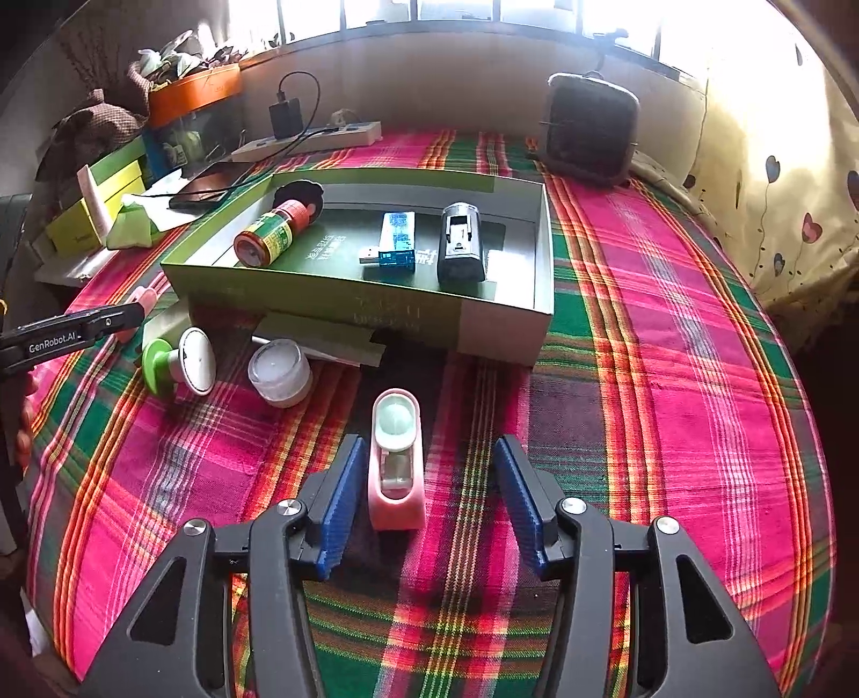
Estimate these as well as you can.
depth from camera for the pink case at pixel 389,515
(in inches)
3.8 inches
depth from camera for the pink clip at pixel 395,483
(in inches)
3.9 inches
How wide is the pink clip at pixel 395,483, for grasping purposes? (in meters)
0.018 meters
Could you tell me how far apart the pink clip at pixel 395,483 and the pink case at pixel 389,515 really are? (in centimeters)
1.1 centimeters
